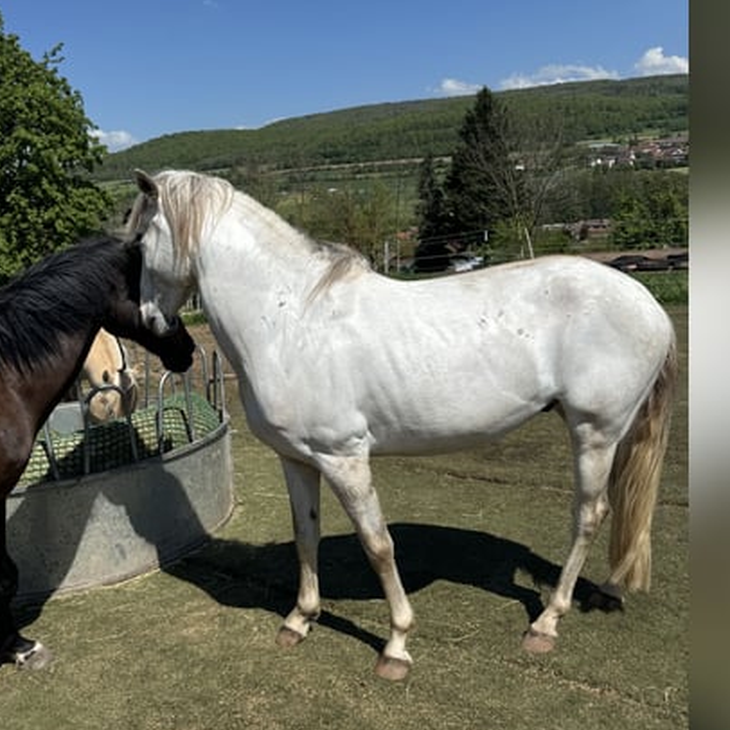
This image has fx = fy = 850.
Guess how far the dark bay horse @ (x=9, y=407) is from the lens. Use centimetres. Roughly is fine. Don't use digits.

three hundred four centimetres

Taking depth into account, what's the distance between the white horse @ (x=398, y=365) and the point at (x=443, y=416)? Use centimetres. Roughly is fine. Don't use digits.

twenty-four centimetres

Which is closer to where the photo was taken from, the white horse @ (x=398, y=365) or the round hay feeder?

the white horse

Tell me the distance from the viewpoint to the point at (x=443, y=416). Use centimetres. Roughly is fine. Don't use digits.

two hundred ninety-eight centimetres

